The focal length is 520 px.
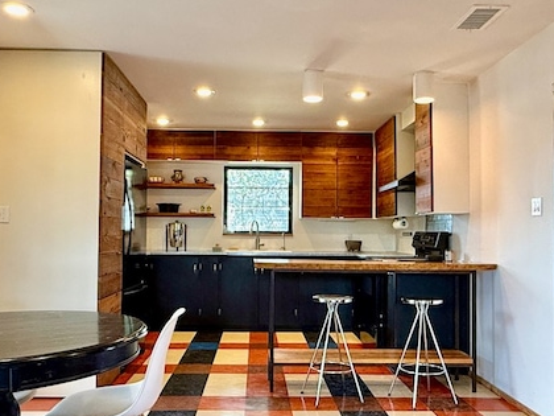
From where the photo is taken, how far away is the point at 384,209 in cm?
589

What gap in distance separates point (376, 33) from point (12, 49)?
2.47 m

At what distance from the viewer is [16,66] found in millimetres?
3635

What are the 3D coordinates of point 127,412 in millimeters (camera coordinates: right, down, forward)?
(-545, 745, 1877)

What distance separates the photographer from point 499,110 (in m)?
3.76

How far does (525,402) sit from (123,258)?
315 cm

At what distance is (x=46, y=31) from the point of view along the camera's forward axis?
3.29 m

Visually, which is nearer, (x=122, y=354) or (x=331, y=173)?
(x=122, y=354)

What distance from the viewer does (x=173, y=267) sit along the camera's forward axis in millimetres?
5874

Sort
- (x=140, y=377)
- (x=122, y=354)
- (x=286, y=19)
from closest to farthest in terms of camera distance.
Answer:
1. (x=122, y=354)
2. (x=286, y=19)
3. (x=140, y=377)

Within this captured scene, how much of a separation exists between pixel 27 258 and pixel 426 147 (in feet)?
10.3

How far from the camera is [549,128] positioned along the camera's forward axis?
3.12 m

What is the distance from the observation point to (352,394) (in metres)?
3.64

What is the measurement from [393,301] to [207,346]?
6.78 ft

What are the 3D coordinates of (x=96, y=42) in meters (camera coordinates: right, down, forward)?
(-1.20, -1.09, 3.50)

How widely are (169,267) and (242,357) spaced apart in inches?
64.1

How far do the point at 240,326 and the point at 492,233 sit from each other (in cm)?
312

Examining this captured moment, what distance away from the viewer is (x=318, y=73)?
157 inches

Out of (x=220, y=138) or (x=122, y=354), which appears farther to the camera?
(x=220, y=138)

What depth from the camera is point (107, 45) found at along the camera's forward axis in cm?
354

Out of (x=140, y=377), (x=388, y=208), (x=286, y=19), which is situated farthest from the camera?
(x=388, y=208)

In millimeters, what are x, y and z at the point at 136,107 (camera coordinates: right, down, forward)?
(-1269, -903, 4737)

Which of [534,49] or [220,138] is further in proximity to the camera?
[220,138]
